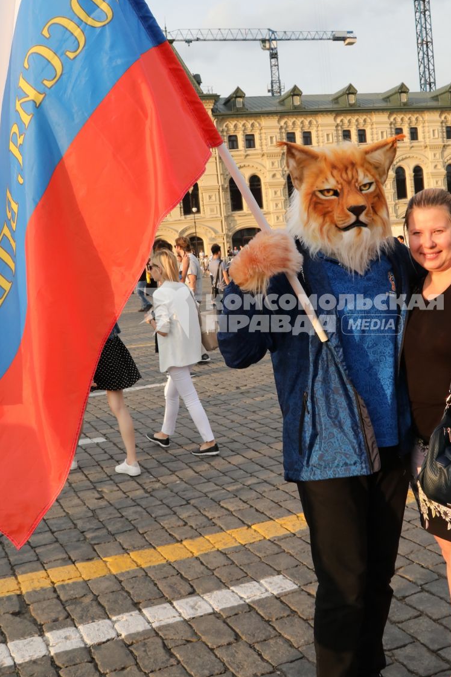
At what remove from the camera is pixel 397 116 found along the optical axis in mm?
50157

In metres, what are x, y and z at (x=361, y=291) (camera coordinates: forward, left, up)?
(2.63, -0.50, 0.17)

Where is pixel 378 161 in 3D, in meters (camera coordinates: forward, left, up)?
(2.75, -0.59, 0.68)

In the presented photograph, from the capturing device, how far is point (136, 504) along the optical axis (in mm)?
5701

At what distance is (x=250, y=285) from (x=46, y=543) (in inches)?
132

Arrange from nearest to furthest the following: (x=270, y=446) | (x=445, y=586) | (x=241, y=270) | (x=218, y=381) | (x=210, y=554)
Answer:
1. (x=241, y=270)
2. (x=445, y=586)
3. (x=210, y=554)
4. (x=270, y=446)
5. (x=218, y=381)

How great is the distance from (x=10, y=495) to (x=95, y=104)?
1.46m

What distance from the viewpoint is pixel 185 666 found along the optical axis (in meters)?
3.41

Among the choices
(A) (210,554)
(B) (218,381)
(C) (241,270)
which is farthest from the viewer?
(B) (218,381)

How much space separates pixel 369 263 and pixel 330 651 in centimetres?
143

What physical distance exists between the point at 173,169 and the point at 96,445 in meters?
5.43

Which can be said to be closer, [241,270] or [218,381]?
[241,270]

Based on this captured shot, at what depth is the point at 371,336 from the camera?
2.66 m

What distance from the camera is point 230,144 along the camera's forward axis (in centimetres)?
4790

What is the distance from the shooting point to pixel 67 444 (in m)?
2.66

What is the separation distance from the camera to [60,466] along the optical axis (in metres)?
2.67

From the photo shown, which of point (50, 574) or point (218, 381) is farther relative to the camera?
point (218, 381)

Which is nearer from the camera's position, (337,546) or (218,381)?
(337,546)

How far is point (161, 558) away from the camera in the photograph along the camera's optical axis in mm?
4612

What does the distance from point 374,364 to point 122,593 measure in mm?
2310

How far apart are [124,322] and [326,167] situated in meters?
18.6

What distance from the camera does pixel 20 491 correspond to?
2.79 m

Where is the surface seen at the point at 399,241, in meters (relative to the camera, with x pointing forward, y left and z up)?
(2.97, -0.72, 0.40)
